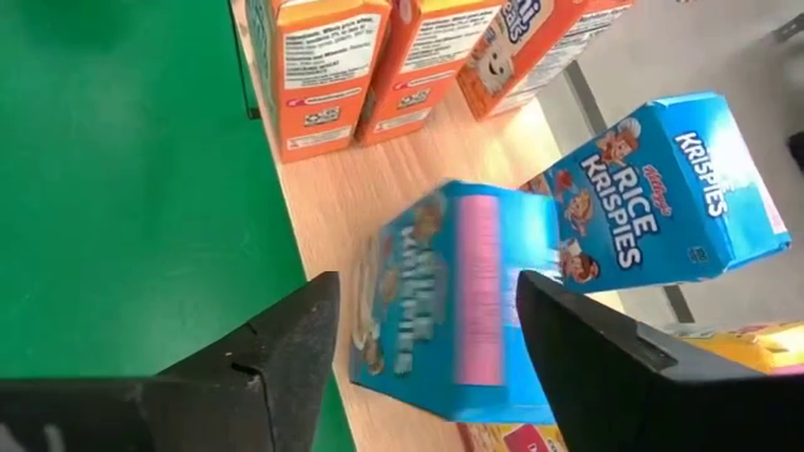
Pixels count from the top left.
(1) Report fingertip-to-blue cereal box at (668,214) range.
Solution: The gap is 12 centimeters.
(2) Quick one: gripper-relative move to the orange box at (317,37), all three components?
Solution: 4 centimeters to the left, 7 centimeters up and 6 centimeters forward to get there.
